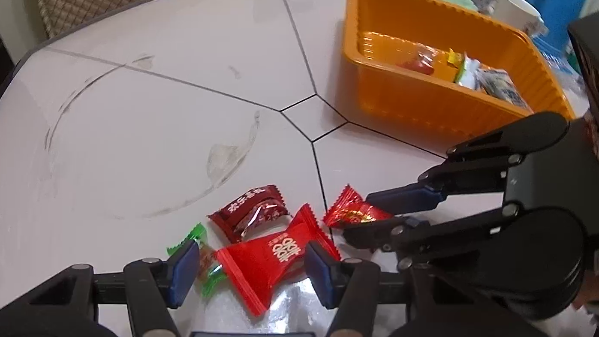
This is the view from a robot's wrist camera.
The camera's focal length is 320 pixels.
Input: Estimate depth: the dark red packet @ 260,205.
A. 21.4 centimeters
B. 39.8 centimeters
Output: A
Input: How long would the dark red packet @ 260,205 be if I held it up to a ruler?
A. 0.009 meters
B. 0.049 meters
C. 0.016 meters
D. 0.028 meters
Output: B
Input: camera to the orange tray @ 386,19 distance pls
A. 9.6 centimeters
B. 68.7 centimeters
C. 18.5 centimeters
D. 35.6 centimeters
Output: D
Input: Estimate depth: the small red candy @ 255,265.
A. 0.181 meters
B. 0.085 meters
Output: A
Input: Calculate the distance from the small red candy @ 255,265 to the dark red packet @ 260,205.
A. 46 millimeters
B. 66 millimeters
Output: A
